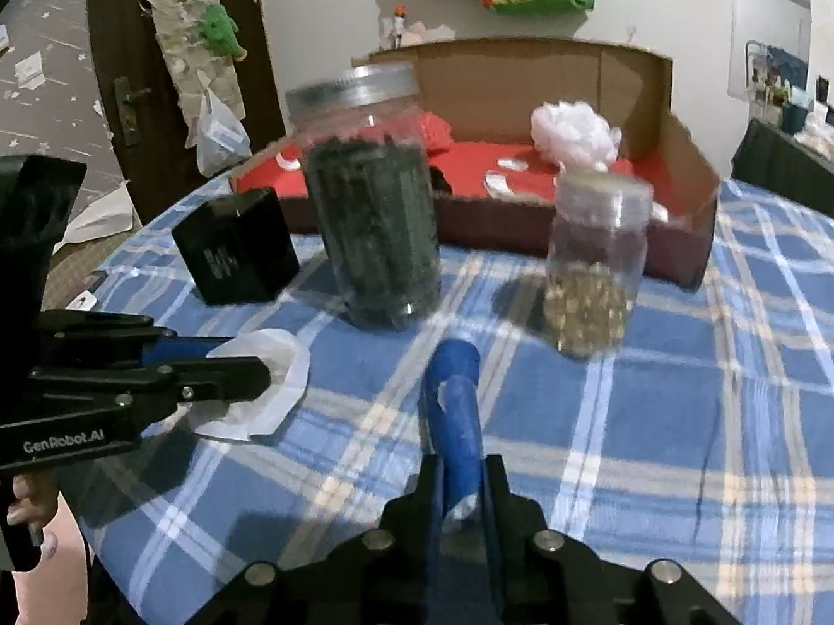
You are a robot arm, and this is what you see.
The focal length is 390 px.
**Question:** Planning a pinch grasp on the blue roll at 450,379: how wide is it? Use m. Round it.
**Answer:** 0.02 m

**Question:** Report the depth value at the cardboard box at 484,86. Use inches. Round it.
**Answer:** 14 in

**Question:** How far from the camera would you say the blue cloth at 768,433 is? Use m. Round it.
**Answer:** 0.13 m

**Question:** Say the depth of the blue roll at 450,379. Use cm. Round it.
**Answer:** 14 cm

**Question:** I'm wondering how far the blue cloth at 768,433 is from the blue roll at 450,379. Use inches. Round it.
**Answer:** 6 in

